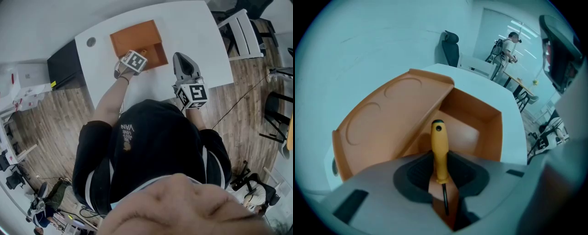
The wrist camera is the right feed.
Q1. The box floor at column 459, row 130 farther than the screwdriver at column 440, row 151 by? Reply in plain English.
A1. Around 4.7cm deeper.

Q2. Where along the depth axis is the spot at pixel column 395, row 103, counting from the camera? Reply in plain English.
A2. 10.4cm from the camera.

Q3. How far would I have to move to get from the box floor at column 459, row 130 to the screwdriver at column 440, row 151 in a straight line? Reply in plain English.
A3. It comes to 6.8cm.

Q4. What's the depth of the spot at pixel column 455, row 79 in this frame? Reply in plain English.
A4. The depth is 32.2cm.

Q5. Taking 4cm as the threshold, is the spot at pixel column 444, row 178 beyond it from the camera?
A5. Yes

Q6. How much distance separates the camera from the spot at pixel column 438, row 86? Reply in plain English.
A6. The spot at pixel column 438, row 86 sits about 13.5cm away.

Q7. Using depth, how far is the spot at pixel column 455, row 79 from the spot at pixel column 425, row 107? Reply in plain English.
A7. approx 29.9cm

